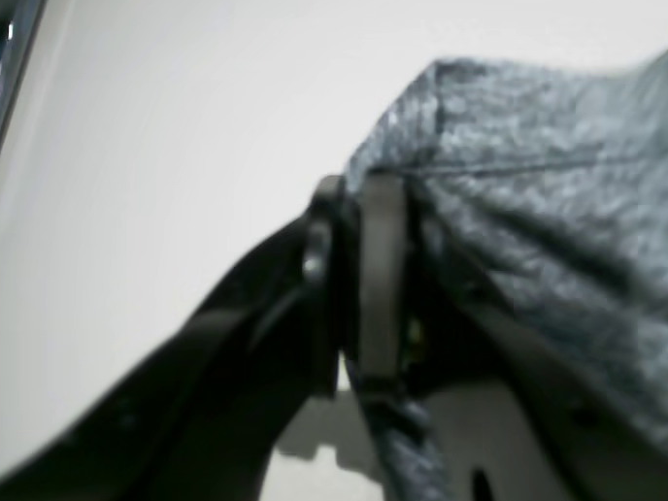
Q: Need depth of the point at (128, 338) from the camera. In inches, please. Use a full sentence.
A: The distance from the camera to the point at (128, 338) is 10.4 inches.
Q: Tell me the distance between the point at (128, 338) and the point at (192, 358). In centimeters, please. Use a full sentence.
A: Taking depth into account, the point at (128, 338) and the point at (192, 358) are 20.9 centimeters apart.
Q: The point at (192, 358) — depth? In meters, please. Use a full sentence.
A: From the viewpoint of this photo, the point at (192, 358) is 0.073 meters away.
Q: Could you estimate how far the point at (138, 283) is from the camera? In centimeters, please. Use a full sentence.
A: Measured from the camera, the point at (138, 283) is 27.2 centimeters away.
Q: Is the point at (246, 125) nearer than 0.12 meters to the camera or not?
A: no
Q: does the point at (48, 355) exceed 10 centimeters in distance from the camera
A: yes
